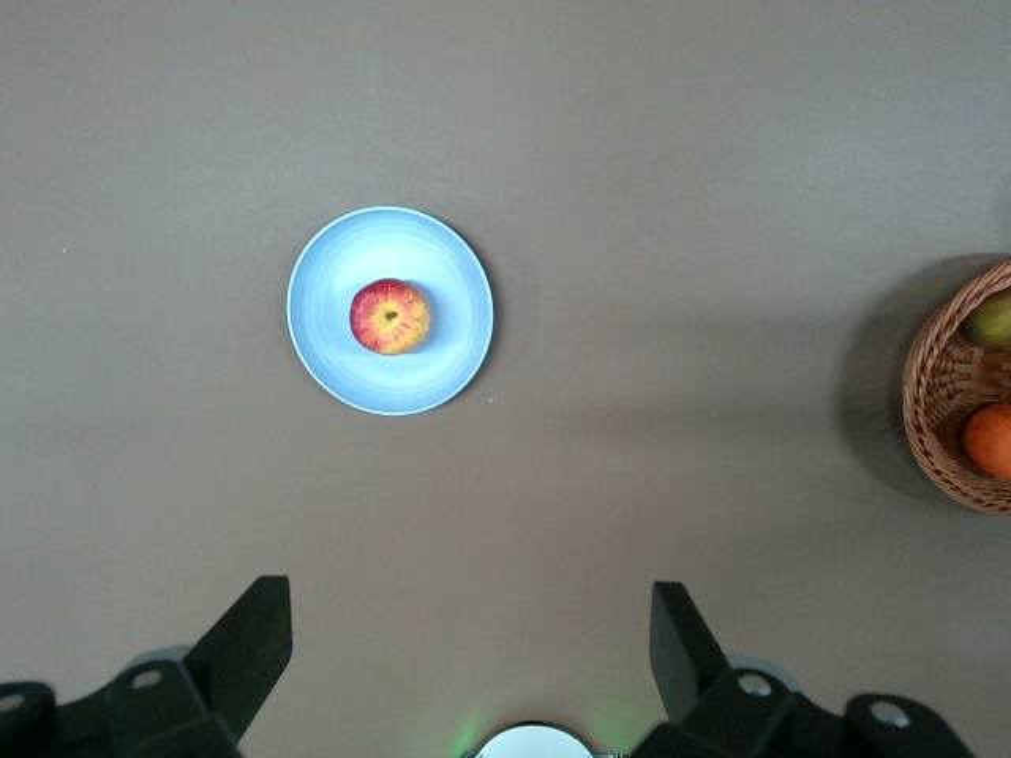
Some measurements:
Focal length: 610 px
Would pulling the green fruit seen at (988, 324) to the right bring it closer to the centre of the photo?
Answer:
no
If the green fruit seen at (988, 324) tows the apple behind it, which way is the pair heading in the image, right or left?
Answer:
right
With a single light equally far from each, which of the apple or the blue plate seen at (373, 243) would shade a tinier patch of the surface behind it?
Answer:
the apple
